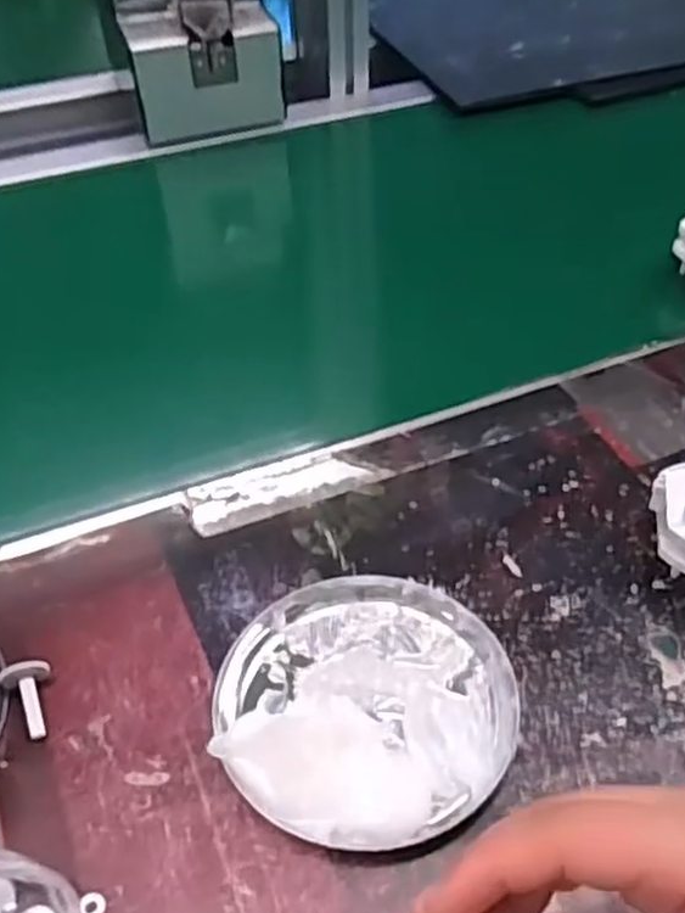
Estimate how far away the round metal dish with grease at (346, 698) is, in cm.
36.2
